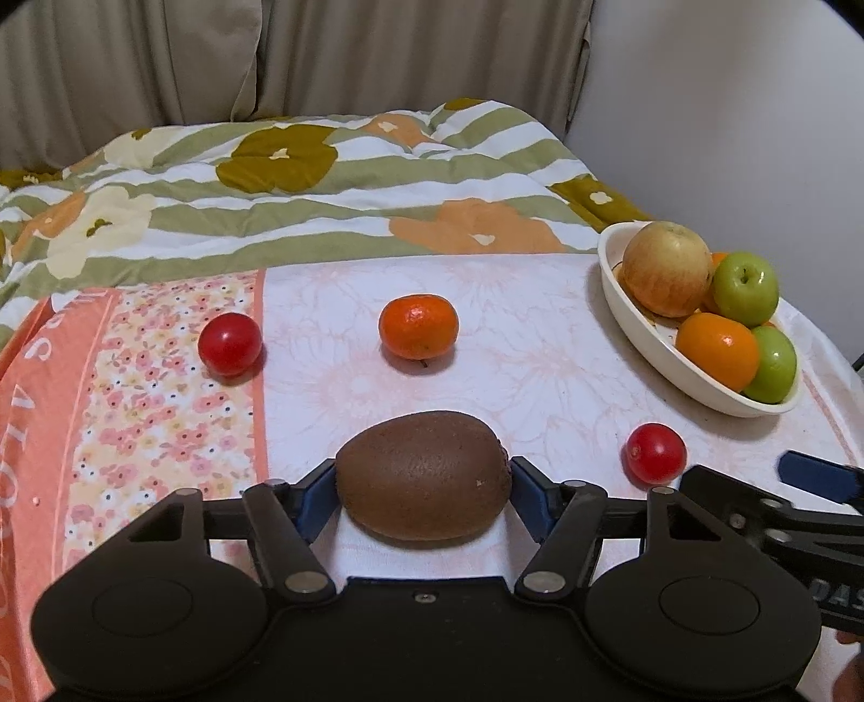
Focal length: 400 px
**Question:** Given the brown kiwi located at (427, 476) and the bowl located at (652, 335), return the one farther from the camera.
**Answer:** That's the bowl.

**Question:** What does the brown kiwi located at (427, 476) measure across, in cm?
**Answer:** 5.9cm, roughly.

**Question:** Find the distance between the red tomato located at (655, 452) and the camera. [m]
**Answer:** It's 0.164m away.

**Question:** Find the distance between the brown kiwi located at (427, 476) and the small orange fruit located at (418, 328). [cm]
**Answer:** My estimate is 8.1cm.

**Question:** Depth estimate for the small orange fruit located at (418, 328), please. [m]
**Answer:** It's roughly 0.186m from the lens.

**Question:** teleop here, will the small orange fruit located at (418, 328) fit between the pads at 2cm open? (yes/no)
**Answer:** No.

